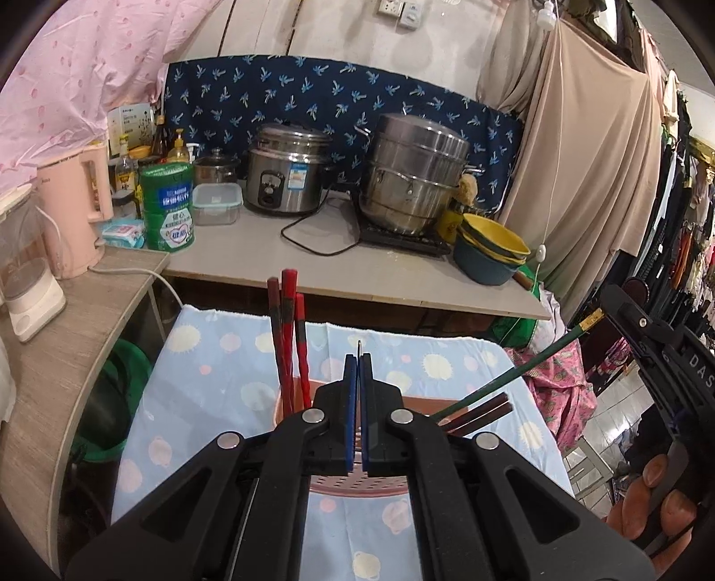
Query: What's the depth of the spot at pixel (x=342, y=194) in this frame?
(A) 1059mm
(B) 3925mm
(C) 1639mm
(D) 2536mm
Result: A
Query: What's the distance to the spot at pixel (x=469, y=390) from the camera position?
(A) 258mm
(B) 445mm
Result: B
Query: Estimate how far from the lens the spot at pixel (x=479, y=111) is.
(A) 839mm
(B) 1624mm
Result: A
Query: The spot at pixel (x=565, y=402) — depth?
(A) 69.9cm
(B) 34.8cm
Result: A
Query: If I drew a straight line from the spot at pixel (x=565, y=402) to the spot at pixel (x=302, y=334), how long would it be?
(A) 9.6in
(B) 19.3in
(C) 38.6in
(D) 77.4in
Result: C
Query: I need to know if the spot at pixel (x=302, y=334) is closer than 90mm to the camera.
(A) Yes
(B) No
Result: B
